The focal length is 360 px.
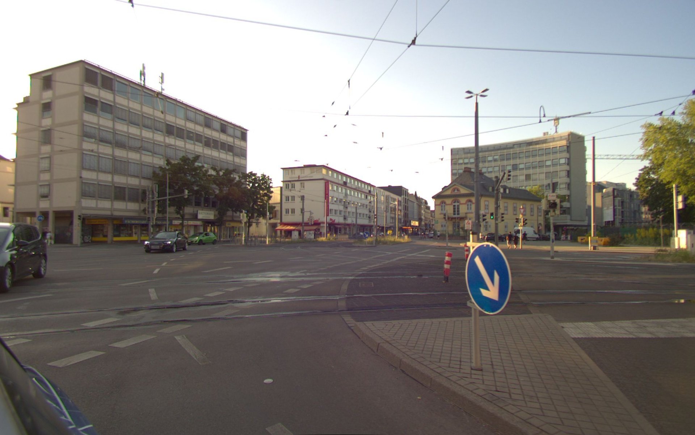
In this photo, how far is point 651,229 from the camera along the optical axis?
47.9 m

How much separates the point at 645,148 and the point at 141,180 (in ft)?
250

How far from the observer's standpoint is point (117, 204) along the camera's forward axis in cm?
4308

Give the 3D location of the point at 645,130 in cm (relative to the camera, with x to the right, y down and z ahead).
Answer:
(4956, -1365, 5898)

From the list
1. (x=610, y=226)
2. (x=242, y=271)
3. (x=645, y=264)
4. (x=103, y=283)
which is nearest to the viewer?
(x=103, y=283)

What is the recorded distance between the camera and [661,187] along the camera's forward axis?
197 ft

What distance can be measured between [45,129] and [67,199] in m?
9.06

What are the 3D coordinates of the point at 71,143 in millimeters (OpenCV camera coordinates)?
(-29887, -7825, 39885)

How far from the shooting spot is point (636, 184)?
67148 millimetres

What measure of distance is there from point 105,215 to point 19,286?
38.0 meters

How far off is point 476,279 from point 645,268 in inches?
345

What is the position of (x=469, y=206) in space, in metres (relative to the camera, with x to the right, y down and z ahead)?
(26.03, -1.98, 73.72)

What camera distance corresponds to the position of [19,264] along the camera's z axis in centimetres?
926

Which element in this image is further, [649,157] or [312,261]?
[649,157]

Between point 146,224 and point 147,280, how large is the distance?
128 feet

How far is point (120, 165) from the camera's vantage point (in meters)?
43.4

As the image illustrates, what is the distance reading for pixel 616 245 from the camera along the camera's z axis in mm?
41989

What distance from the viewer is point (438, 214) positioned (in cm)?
7794

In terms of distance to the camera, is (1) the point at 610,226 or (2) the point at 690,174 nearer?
(2) the point at 690,174

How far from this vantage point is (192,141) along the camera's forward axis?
54.5 m

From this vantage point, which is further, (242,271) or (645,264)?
(645,264)

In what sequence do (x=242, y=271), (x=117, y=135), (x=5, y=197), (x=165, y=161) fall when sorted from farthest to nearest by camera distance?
(x=5, y=197) > (x=165, y=161) > (x=117, y=135) > (x=242, y=271)

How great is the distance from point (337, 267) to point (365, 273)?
181 cm
